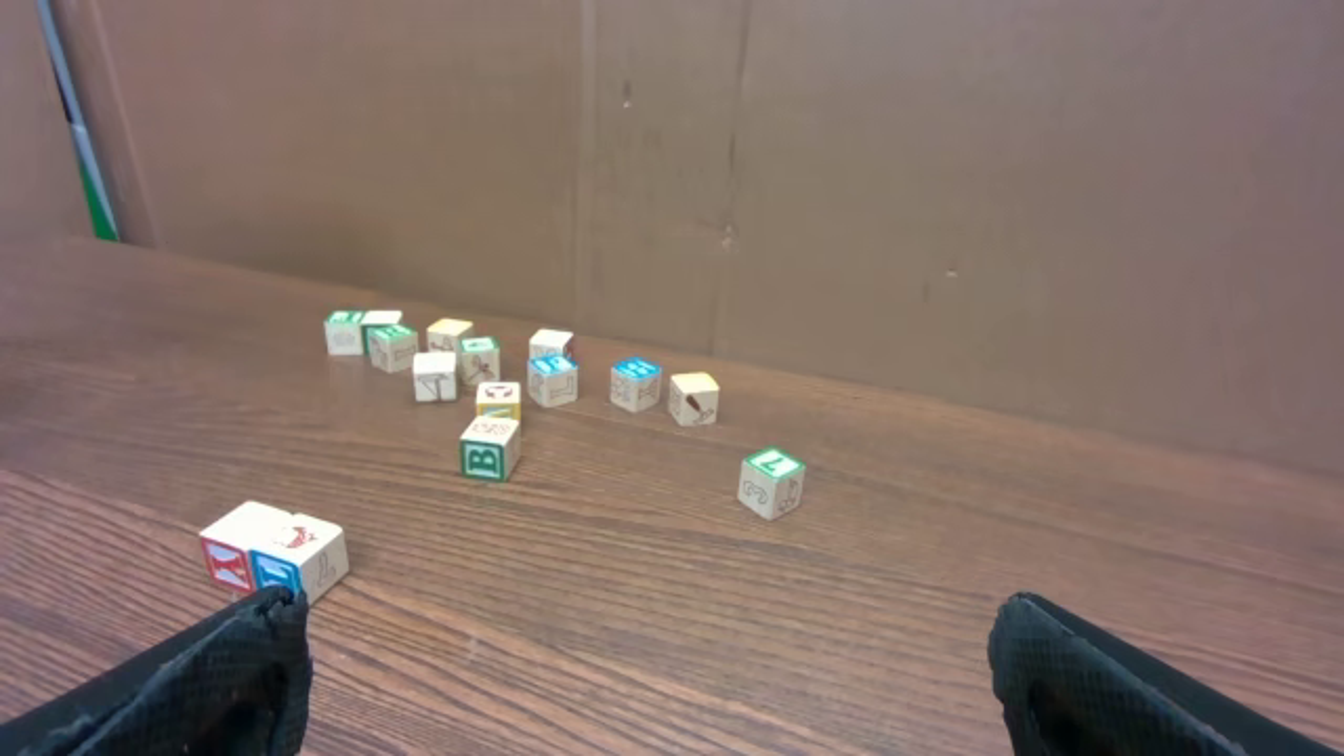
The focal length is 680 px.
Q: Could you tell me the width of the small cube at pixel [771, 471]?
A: The small cube at pixel [771, 471] is roughly 4.0 cm across.
